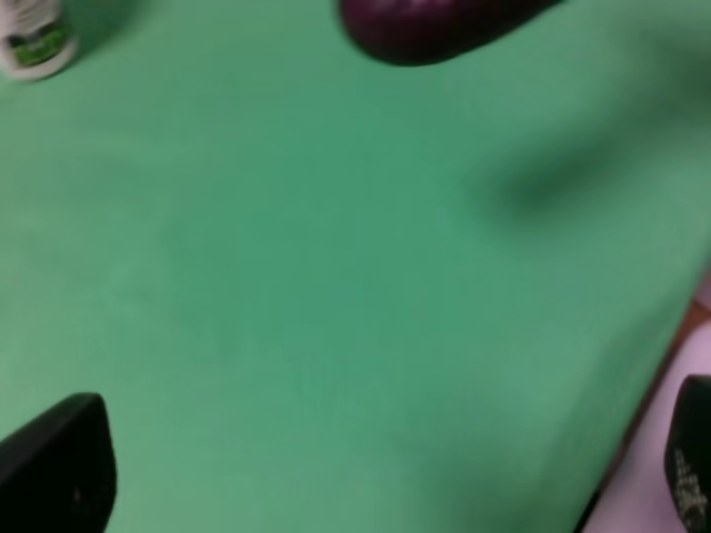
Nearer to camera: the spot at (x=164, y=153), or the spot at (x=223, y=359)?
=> The spot at (x=223, y=359).
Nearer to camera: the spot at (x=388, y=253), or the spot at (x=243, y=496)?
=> The spot at (x=243, y=496).
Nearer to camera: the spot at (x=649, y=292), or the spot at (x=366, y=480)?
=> The spot at (x=366, y=480).
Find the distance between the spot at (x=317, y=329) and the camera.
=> 14.8 in.
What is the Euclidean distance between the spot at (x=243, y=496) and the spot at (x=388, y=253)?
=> 6.1 in.
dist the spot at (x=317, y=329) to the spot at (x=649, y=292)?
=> 7.7 in.
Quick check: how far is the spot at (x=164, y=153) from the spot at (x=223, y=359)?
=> 5.6 in.
